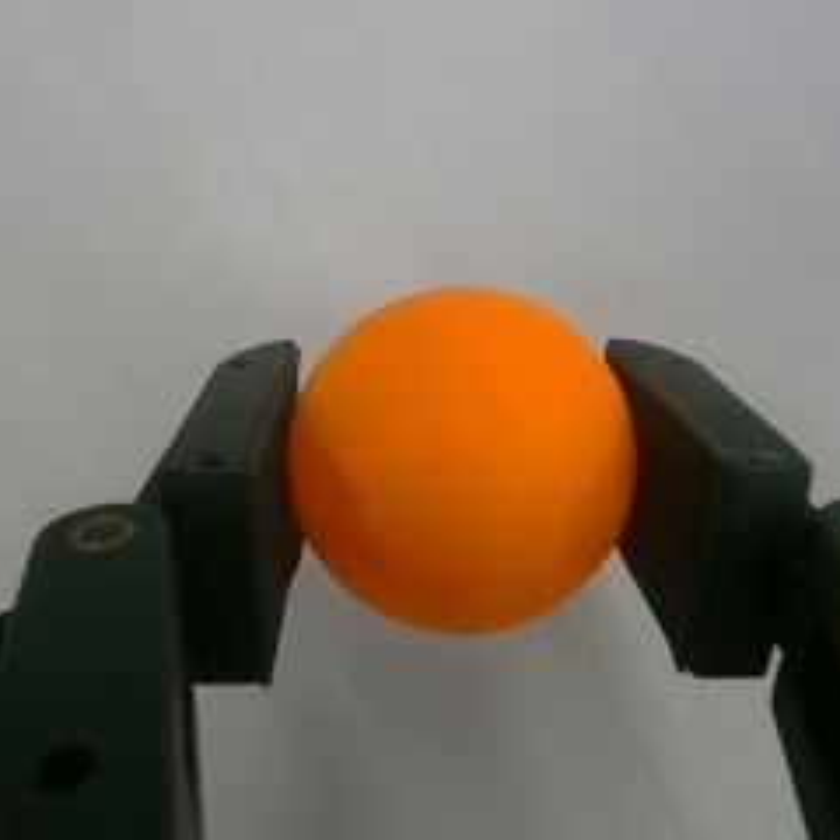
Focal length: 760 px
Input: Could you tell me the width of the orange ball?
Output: It's about 42 mm across.
